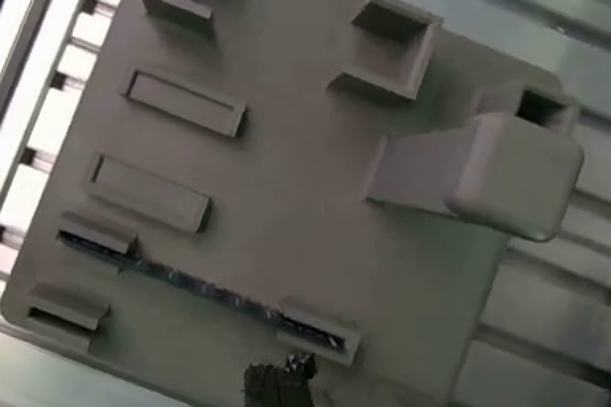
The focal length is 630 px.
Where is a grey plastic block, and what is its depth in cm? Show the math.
Location: (299, 263)
Edges: (78, 106), (495, 273)
Span in pixels = √((495 − 78)² + (273 − 106)²) = 449 px
Actual span ≈ 21.7 cm
Depth = focal length × actual span / span in pixels = 630 × 21.7 / 449 = 30.4 cm
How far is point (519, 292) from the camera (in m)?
0.310
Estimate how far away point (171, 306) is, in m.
0.298
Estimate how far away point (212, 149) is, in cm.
30.0
